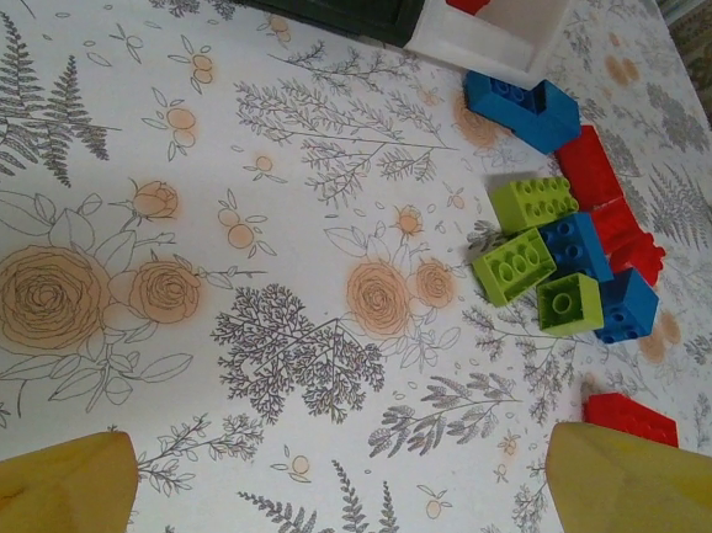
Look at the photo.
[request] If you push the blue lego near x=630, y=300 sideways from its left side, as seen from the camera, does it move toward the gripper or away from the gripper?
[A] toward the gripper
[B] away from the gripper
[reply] [B]
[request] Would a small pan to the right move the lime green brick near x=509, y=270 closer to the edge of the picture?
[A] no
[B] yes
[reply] [A]
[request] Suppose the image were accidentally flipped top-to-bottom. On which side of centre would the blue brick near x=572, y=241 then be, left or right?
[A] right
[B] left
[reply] [A]
